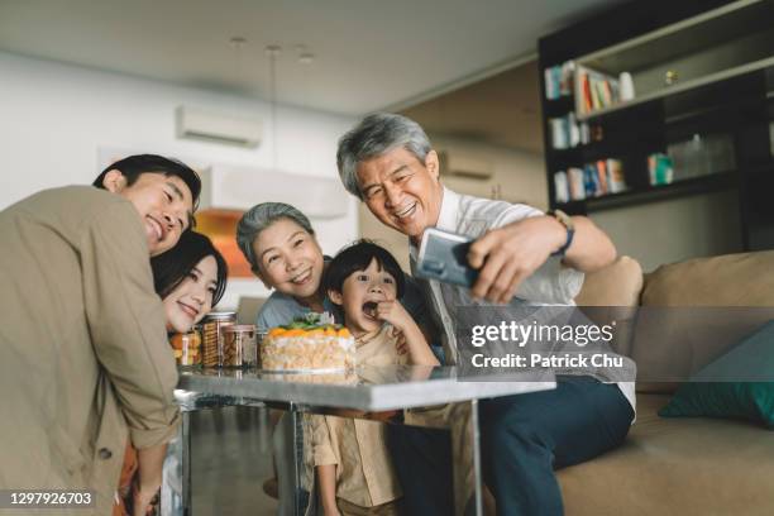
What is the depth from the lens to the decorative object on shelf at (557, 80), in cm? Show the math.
Edges: (557, 64), (557, 98)
True size across the view ≈ 24.5 cm
Size in the image = 98 − 64 = 34 px
Focal length ≈ 670 px
Depth = focal length × true size ÷ size in the image = 670 × 24.5 ÷ 34 = 482.8 cm
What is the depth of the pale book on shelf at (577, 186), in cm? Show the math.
Edges: (574, 167), (577, 200)
True size across the view ≈ 22.1 cm
Size in the image = √((577 − 574)² + (200 − 167)²) = 33 px
Depth = focal length × true size ÷ size in the image = 670 × 22.1 ÷ 33 = 448.7 cm
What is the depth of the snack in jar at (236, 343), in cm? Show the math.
Edges: (238, 324), (238, 368)
True size across the view ≈ 10.3 cm
Size in the image = 368 − 324 = 44 px
Depth = focal length × true size ÷ size in the image = 670 × 10.3 ÷ 44 = 156.8 cm
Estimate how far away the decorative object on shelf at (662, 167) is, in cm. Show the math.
Edges: (660, 152), (660, 185)
True size across the view ≈ 20.6 cm
Size in the image = 185 − 152 = 33 px
Depth = focal length × true size ÷ size in the image = 670 × 20.6 ÷ 33 = 418.2 cm
